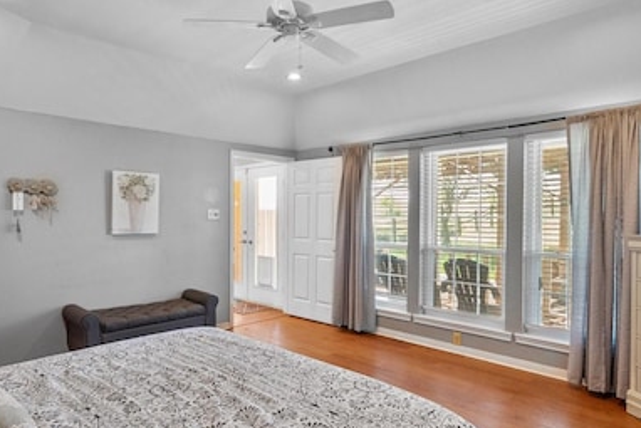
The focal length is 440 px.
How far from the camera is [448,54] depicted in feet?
14.1

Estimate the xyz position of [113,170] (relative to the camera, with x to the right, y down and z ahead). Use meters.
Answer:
(-2.01, -0.42, 4.14)

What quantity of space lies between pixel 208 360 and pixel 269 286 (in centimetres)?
441

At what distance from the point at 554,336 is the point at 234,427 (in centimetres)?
338

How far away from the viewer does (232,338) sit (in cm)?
249

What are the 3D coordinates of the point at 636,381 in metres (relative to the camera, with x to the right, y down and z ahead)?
(2.12, 1.13, 3.05)

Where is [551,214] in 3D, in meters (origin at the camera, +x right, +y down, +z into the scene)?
(1.98, 0.00, 3.89)

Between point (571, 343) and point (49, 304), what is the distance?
4381mm

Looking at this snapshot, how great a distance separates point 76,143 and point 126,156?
18.5 inches

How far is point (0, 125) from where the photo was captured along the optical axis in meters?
3.44

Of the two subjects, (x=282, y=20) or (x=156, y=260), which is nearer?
(x=282, y=20)

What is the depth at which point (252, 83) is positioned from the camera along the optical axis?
16.4 ft

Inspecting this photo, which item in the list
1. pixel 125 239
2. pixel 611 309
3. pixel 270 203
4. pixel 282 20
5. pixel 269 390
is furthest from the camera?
pixel 270 203

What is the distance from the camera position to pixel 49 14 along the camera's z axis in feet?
10.4

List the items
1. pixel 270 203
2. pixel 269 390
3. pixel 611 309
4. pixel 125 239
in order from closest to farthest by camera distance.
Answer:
1. pixel 269 390
2. pixel 611 309
3. pixel 125 239
4. pixel 270 203

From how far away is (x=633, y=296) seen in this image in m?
3.11

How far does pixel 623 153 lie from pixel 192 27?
343cm

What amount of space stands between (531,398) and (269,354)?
2.23 meters

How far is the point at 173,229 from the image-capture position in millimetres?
4612

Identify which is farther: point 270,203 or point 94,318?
point 270,203

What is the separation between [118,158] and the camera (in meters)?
4.17

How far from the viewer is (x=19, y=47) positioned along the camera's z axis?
10.7 ft
